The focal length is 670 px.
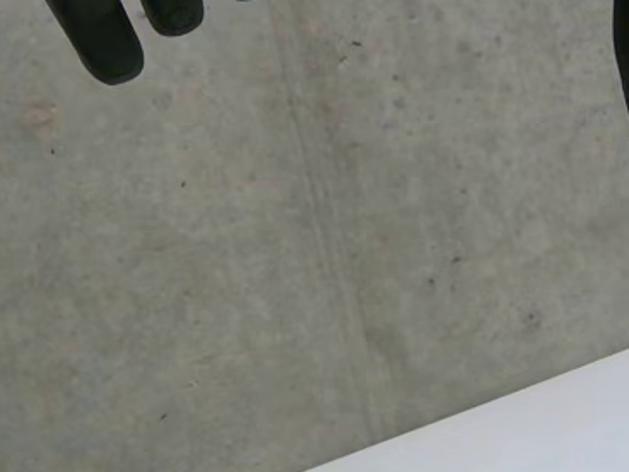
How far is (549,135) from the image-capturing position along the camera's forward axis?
0.783 m

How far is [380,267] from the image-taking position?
2.404 ft

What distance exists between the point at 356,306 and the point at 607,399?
277mm

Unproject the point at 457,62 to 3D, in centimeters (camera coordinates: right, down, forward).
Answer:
(16.4, -19.9, 75.2)

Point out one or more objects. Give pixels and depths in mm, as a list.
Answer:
- concrete wall (330, 223): 718 mm

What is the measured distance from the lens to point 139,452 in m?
0.674

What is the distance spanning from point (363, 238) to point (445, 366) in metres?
0.175

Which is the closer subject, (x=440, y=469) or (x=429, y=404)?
(x=440, y=469)

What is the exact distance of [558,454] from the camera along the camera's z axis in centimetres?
58.7

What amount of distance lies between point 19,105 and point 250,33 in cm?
23.2

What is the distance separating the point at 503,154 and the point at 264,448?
42.0cm

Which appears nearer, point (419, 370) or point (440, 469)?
point (440, 469)

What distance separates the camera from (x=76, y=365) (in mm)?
658

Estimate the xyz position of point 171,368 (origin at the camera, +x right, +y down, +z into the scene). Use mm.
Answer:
(-140, 130, 680)

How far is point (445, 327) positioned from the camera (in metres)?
0.753

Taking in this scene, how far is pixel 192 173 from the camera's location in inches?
26.85

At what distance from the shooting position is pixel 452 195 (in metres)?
0.752
